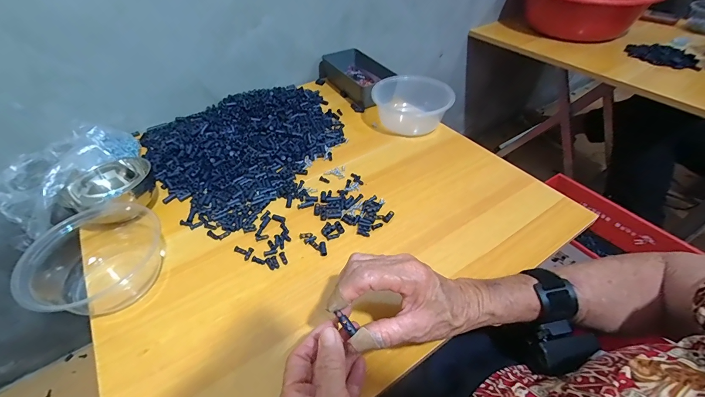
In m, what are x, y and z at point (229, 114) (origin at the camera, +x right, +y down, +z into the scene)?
(-0.235, -0.160, 0.614)

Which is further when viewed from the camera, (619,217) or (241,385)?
(619,217)

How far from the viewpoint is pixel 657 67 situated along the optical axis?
0.782m

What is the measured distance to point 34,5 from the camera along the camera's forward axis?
428 millimetres

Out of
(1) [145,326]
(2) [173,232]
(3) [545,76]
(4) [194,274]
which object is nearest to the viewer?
(1) [145,326]

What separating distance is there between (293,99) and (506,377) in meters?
0.575

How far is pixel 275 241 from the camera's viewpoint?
0.417 meters

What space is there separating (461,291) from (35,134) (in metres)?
0.668

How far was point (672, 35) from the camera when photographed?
0.964m

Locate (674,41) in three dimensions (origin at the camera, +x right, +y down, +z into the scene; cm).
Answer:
(83.4, -40.5, 86.1)

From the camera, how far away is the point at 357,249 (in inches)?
16.32

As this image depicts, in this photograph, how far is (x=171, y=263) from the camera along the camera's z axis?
1.297 ft

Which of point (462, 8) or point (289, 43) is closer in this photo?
point (289, 43)

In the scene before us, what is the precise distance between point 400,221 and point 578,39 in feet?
2.898

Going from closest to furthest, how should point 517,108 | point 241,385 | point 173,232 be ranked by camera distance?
point 241,385
point 173,232
point 517,108

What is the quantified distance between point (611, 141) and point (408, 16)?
90.3 centimetres

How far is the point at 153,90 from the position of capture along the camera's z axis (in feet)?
1.903

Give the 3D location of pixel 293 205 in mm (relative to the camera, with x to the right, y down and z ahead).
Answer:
(-86, 11, 464)

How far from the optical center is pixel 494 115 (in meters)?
1.409

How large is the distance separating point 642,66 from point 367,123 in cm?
70.3

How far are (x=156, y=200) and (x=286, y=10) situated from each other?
43.8 cm

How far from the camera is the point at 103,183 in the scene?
1.447 ft

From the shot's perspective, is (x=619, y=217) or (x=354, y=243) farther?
(x=619, y=217)
